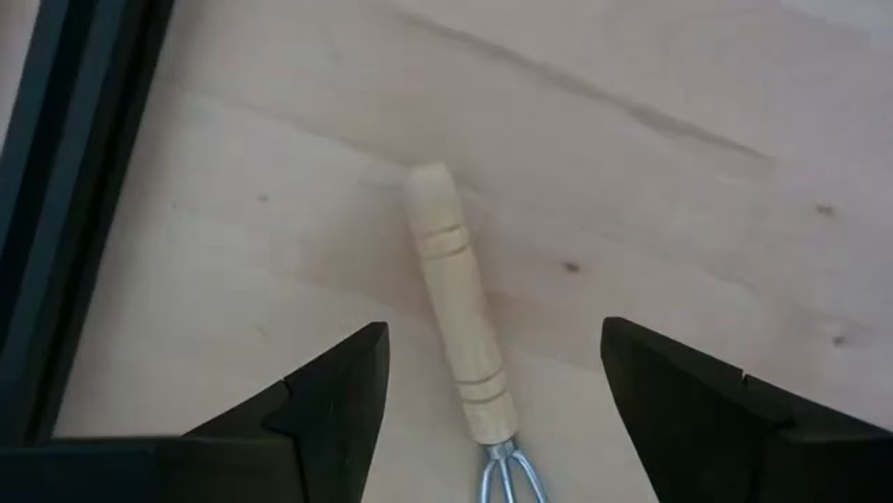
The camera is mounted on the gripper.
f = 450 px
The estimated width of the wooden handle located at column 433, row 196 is 2 centimetres.
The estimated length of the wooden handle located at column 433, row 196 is 10 centimetres.
